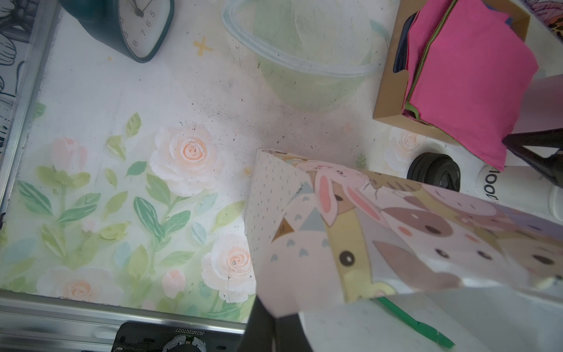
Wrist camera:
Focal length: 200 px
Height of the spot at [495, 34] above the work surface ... 1.8 in
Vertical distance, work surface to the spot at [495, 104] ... 1.7 in
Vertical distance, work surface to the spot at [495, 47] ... 1.7 in
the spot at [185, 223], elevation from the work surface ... 0.0 in
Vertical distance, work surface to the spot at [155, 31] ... 0.8 in
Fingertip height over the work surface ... 8.4 in
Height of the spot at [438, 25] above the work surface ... 2.1 in
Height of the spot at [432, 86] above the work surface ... 1.8 in
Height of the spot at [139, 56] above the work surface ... 1.1 in
